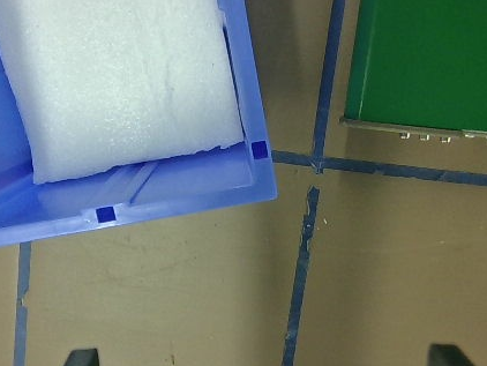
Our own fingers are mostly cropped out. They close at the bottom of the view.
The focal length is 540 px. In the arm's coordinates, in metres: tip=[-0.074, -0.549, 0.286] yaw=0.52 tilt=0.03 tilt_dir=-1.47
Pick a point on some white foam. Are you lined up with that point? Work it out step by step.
White foam: at (105, 14)
Going straight down, the gripper lands at: (239, 186)
Offset right in the picture ≈ -0.097 m
Offset up in the picture ≈ 0.139 m
Picture right, in the arm's axes = (cos(yaw), sin(yaw)) = (cos(0.52), sin(0.52)) = (0.868, 0.497)
Picture up, in the arm's axes = (-sin(yaw), cos(yaw)) = (-0.497, 0.868)
Move = offset right * picture right + offset up * picture up = -0.097 * (0.868, 0.497) + 0.139 * (-0.497, 0.868) = (-0.153, 0.072) m
New position = tip + move = (-0.074, -0.549) + (-0.153, 0.072) = (-0.227, -0.477) m
Distance to move = sqrt((-0.153)^2 + 0.072^2) = 0.169 m
Lined up (within 0.02 m)? 0.169 >= 0.02, so no
